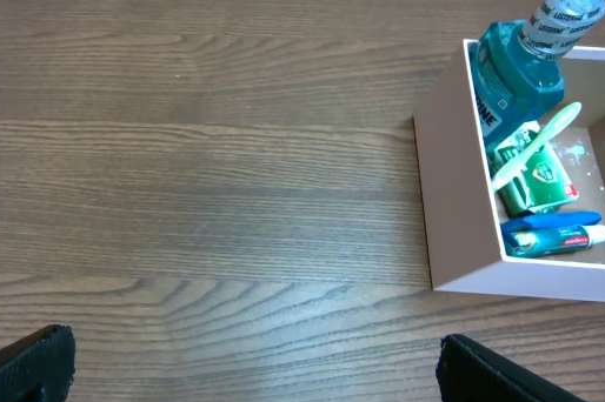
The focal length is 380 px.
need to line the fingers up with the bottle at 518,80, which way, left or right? Right
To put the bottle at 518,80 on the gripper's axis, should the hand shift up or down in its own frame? Up
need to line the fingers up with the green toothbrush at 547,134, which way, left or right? Right
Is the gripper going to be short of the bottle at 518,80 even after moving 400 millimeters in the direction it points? No
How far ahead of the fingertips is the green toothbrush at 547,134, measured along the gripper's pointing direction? 26.3 centimeters
